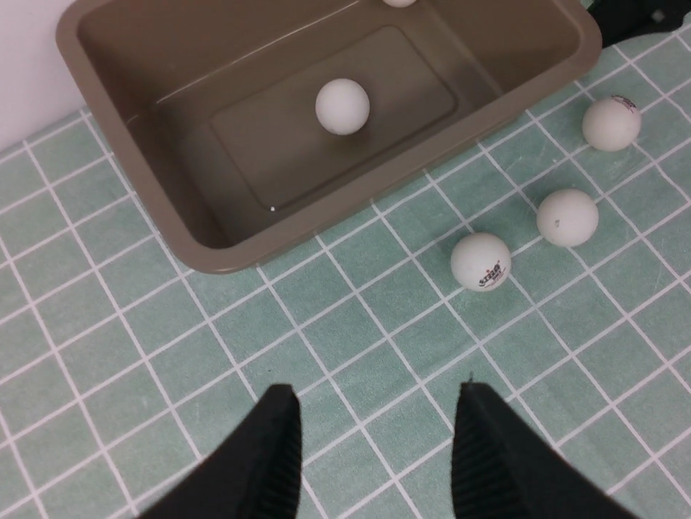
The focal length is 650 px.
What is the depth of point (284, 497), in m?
0.099
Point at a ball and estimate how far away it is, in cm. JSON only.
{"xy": [480, 256], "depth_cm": 42.3}
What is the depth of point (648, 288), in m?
0.451
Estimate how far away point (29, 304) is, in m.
0.457
